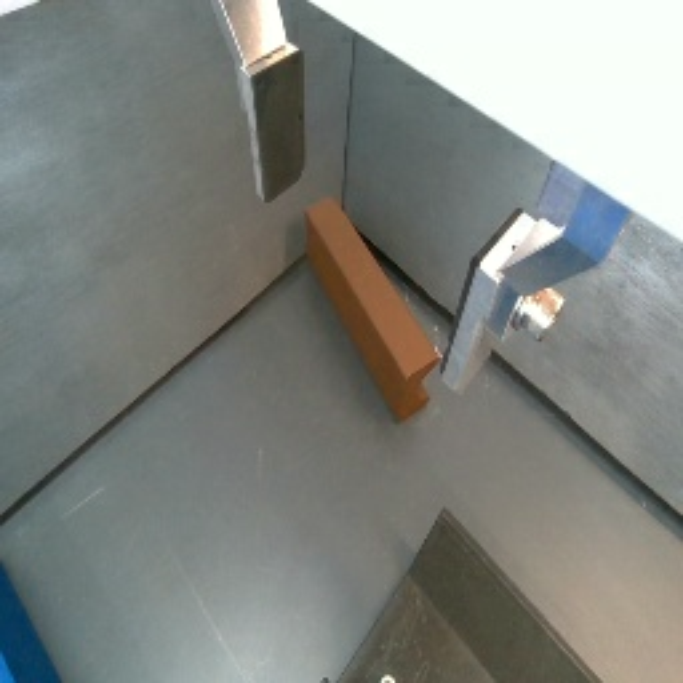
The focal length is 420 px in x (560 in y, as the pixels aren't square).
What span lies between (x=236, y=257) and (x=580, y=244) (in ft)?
0.990

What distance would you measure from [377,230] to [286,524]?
21.4 cm

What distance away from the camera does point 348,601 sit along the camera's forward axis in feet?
0.852

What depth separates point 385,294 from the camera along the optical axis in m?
0.311

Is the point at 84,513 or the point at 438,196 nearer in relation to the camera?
the point at 84,513

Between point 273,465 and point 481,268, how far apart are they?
9.07 inches

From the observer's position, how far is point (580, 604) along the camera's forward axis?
0.258 meters

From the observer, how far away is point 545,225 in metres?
0.094

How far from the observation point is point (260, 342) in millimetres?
351

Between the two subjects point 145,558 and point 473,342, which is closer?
point 473,342

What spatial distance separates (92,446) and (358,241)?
0.770 ft

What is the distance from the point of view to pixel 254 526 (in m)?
0.281

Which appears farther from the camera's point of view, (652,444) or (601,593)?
(652,444)

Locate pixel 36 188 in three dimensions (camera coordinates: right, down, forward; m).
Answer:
(-0.202, -0.080, 0.281)

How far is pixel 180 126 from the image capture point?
32.6cm

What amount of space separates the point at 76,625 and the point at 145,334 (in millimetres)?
151

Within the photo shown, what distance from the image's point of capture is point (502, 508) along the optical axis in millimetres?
286

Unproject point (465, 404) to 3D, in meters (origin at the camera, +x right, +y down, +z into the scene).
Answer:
(0.102, 0.035, 0.324)

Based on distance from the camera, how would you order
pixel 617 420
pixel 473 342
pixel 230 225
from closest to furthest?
pixel 473 342
pixel 617 420
pixel 230 225

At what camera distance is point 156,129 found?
1.042 feet

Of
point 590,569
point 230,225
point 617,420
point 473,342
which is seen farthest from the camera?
point 230,225

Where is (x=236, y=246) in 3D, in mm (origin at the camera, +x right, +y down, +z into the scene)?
(-82, -62, 353)

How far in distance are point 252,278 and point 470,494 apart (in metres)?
0.218
